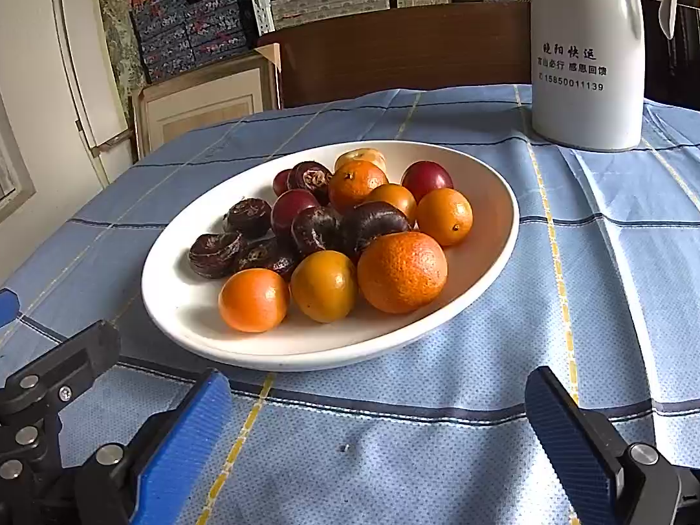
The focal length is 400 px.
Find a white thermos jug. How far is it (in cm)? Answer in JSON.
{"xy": [587, 10], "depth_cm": 30.0}
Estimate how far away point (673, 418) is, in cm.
13.7
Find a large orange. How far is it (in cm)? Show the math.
Position in the image: (403, 270)
Opposite edges: (358, 281), (446, 264)
Size in pixels = √((446 - 358)² + (281 - 264)²) = 90 px
Physical size ≈ 4.5 cm
Distance from the camera = focal length × physical size / size in pixels = 400 × 4.5 / 90 = 20.0 cm
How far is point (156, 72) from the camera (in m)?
1.302
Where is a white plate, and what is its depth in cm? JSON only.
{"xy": [180, 302], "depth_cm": 23.3}
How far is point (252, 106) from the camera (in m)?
1.183
